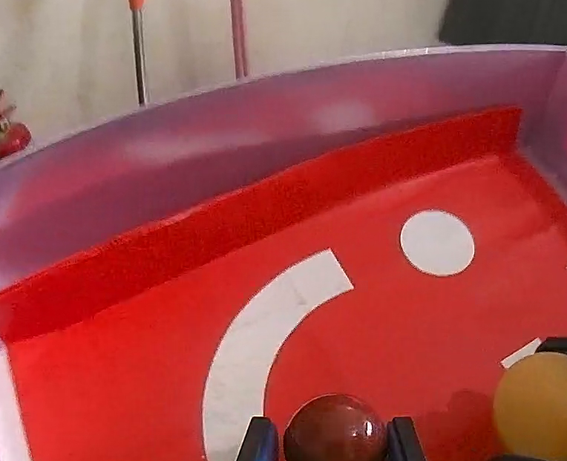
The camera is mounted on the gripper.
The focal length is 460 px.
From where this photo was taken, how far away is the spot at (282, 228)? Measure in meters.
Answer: 0.186 meters, roughly.
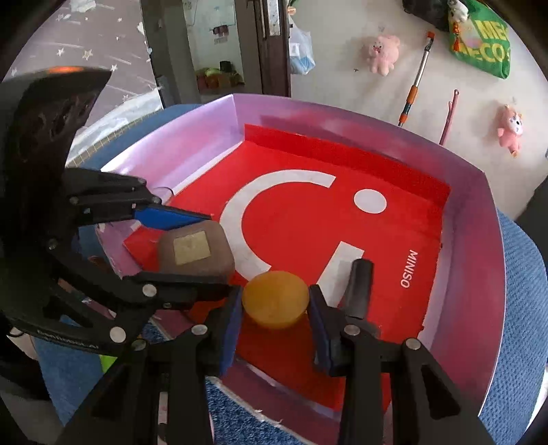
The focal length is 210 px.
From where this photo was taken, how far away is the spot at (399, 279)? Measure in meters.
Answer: 0.134 meters, roughly.
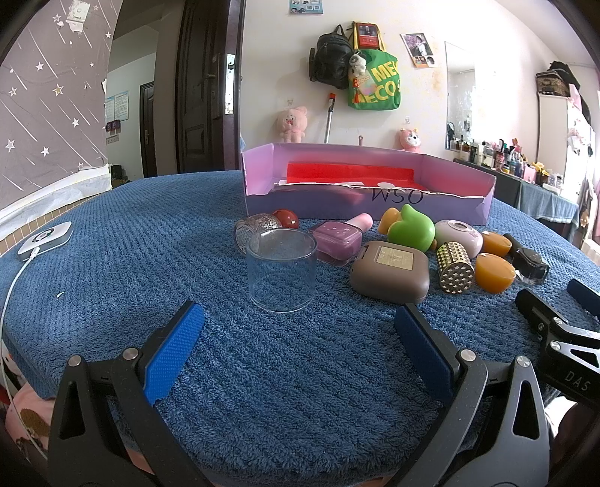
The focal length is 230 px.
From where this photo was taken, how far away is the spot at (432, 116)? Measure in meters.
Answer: 1.229 meters, roughly.
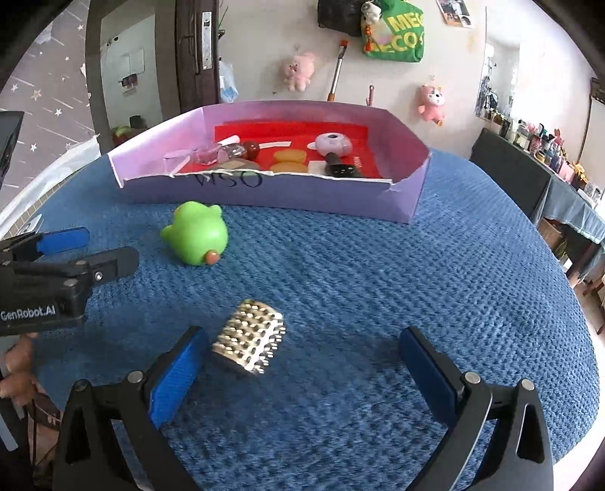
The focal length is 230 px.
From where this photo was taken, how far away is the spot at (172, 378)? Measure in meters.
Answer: 0.070 meters, roughly.
